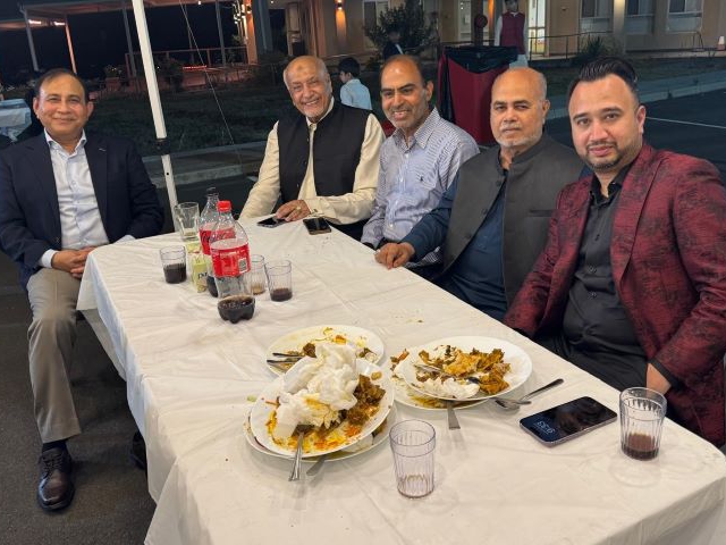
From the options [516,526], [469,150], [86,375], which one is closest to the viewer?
[516,526]

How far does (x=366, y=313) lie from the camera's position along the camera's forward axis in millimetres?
1841

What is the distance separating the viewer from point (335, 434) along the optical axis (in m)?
1.19

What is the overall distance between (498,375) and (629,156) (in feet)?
2.75

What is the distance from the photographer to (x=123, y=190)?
3.08 m

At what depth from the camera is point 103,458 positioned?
2.59 m

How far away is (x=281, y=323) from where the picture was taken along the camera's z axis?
1831 mm

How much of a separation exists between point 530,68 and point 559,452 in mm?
1748

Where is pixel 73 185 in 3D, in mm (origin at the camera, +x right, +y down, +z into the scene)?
(-1346, -403, 2980)

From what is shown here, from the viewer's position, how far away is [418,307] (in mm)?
1849

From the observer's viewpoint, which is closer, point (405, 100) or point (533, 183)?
point (533, 183)

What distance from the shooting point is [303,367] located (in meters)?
1.23

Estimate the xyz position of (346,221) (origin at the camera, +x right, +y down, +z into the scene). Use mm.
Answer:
(-81, -250, 3171)

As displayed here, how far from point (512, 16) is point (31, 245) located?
17.5 feet

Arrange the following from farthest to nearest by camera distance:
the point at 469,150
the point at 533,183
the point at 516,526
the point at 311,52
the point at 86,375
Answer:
the point at 311,52 > the point at 86,375 > the point at 469,150 > the point at 533,183 > the point at 516,526

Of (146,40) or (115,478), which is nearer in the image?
(115,478)

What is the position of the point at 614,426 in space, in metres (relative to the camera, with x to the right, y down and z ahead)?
(0.47, 0.29, 1.19)

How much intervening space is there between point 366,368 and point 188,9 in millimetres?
5252

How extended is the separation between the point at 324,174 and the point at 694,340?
2153 mm

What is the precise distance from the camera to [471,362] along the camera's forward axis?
137cm

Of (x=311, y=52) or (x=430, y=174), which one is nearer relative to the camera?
(x=430, y=174)

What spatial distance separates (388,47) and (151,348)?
508cm

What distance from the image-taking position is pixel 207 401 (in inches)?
55.8
